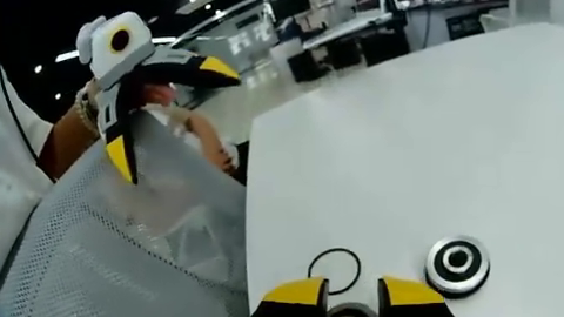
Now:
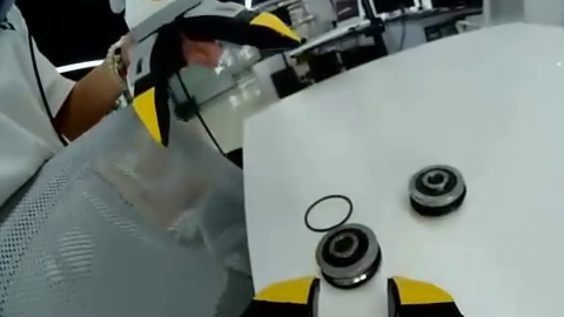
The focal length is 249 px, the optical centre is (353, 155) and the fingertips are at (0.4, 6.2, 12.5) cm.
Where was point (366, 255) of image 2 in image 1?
out of view
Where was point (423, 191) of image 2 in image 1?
[442, 273]
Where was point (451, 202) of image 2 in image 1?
[474, 286]
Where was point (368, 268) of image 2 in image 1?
out of view
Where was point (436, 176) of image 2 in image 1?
[458, 255]
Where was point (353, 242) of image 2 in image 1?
out of view
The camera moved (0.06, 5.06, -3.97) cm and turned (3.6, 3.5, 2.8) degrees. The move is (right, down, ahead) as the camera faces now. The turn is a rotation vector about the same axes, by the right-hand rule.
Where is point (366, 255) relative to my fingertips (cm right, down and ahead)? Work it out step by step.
In image 1: out of view, so can't triangulate
Depth by eye ~ 14.1 cm
Right of the camera ~ 0.8 cm
Down from the camera ~ 6.0 cm
From the fingertips = (right, down, depth) - fingertips = (0.8, 6.0, 14.1) - (0.4, 6.2, 12.5) = (0.4, -0.2, 1.6) cm
Between the fingers? no
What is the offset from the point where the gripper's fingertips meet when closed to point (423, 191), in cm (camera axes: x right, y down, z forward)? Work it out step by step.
In image 1: (442, 273)
Lens distortion: too large to triangulate
Depth by eye ~ 17.0 cm
Right of the camera ~ 5.0 cm
Down from the camera ~ 2.6 cm
From the fingertips = (right, down, depth) - fingertips = (5.0, 2.6, 17.0) - (0.4, 6.2, 12.5) = (4.6, -3.6, 4.5) cm
Between the fingers? no
